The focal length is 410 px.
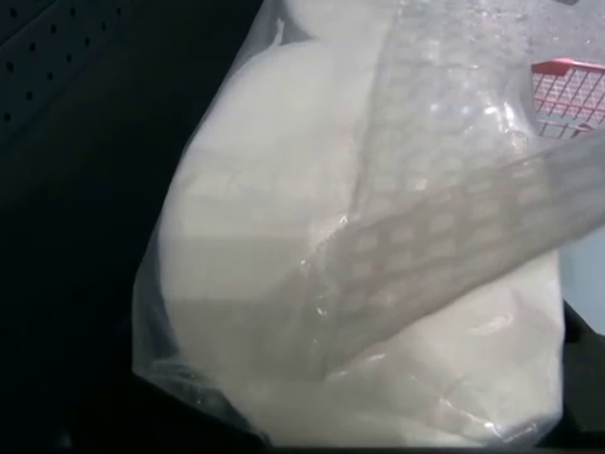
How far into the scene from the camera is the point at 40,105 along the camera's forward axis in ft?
1.053

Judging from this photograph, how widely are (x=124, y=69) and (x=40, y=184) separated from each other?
0.392 ft

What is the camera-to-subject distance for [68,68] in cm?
33.7

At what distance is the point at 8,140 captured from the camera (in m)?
0.303

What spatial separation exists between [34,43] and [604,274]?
1274mm

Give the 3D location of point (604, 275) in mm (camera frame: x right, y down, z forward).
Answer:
(795, 128, 1065)

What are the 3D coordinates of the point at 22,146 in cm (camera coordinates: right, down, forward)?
(-20.4, -5.8, 30.5)

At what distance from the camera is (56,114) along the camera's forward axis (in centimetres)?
32.3

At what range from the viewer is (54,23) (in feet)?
1.038

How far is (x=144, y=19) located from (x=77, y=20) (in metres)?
0.066

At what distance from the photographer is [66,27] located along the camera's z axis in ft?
1.069

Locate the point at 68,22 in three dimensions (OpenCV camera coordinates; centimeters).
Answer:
(-18.2, -15.9, 32.7)

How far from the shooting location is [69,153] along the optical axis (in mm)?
310

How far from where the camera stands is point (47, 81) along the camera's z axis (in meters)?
0.322

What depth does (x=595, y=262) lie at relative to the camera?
1.072 metres
